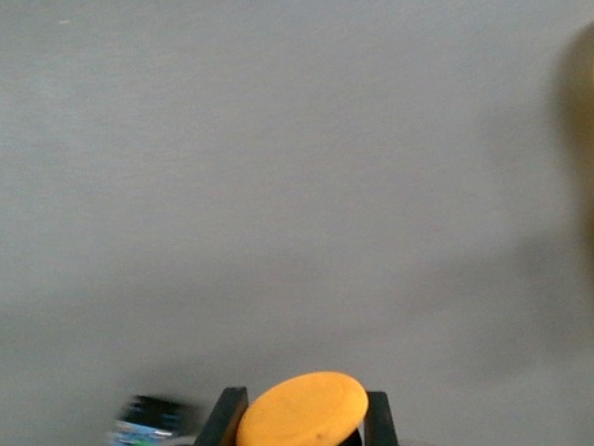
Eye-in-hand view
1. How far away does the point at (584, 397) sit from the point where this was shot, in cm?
31.5 cm
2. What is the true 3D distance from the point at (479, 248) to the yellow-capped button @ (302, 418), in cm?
20.3 cm
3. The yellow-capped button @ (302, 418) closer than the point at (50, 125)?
yes
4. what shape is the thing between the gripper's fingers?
round, like a disc
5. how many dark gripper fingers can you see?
two
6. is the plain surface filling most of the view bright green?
no, it's grey
